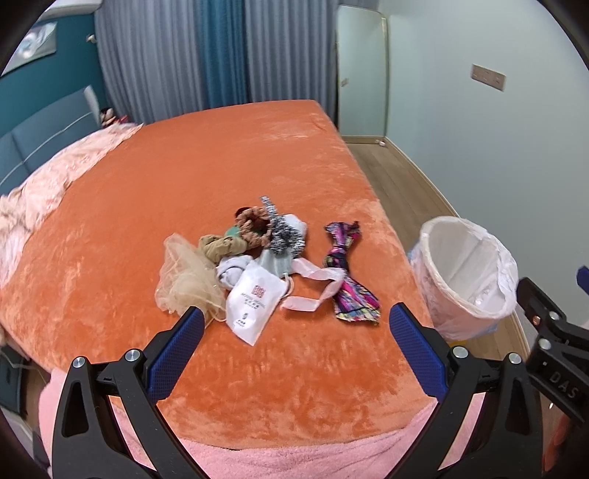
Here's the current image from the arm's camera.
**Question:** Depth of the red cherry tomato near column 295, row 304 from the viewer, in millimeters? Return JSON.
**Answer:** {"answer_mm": null}

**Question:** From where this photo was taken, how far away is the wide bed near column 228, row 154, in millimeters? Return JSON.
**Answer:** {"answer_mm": 735}

